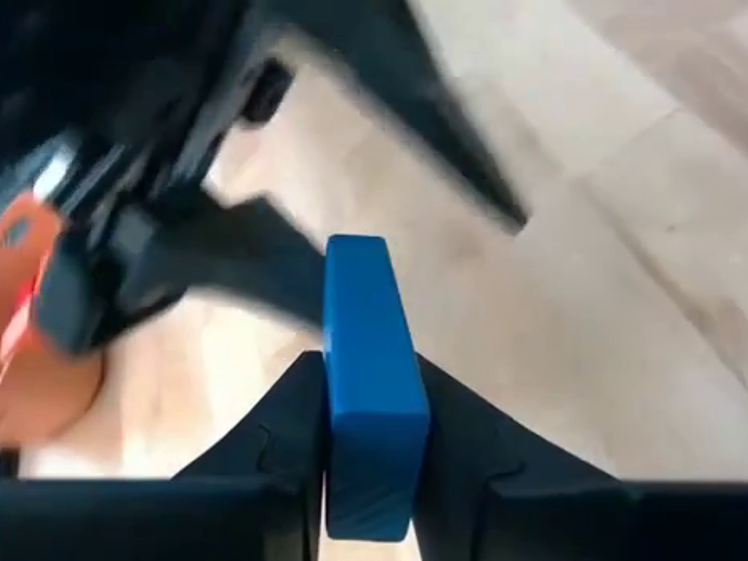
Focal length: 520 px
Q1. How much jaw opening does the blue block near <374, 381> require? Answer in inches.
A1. 0.5 in

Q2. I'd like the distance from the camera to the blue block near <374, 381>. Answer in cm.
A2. 7.7 cm

